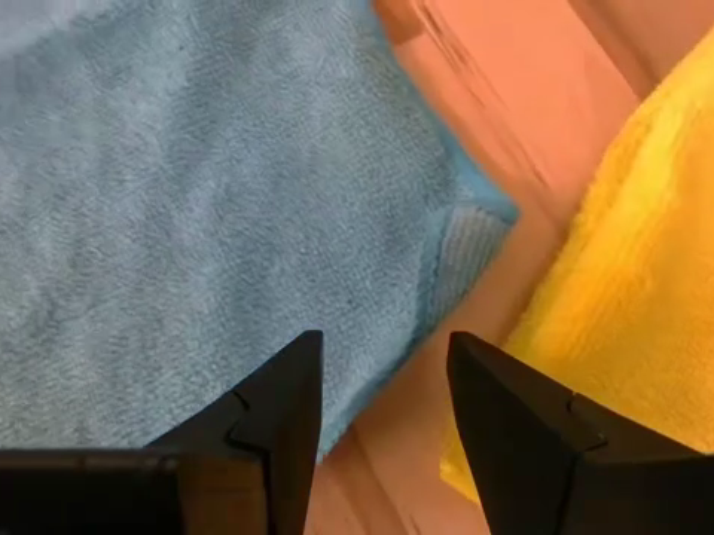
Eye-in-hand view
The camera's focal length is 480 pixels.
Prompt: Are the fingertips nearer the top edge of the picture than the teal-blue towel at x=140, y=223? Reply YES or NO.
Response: NO

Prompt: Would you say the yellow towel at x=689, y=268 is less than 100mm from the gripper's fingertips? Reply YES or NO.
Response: YES

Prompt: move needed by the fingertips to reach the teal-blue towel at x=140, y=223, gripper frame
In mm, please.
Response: left 69mm, up 22mm and forward 34mm

